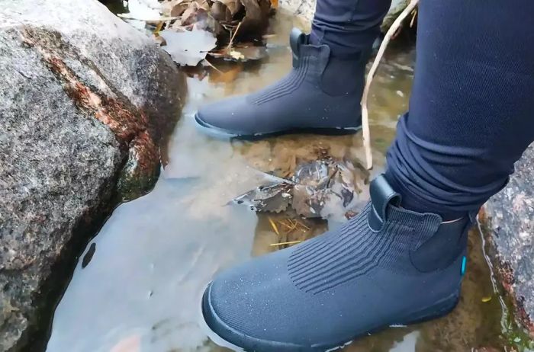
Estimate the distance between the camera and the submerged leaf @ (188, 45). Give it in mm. Around 1475 millimeters.
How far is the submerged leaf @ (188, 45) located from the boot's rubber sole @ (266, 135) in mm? Looks like 299 millimeters.
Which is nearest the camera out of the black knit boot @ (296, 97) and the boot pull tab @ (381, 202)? Closer: the boot pull tab
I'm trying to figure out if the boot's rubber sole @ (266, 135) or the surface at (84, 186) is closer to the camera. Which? The surface at (84, 186) is closer.
